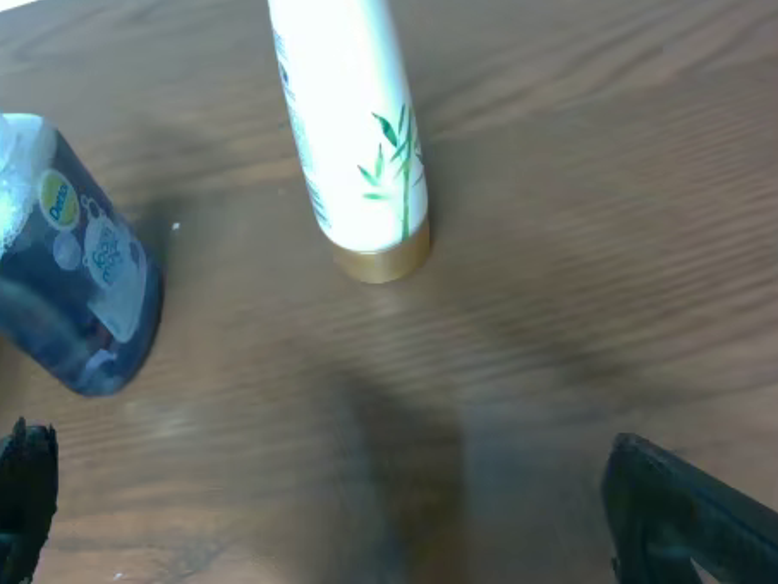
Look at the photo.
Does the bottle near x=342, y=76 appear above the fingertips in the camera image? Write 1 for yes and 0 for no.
1
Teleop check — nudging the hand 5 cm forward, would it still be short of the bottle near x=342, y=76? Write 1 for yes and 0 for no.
1
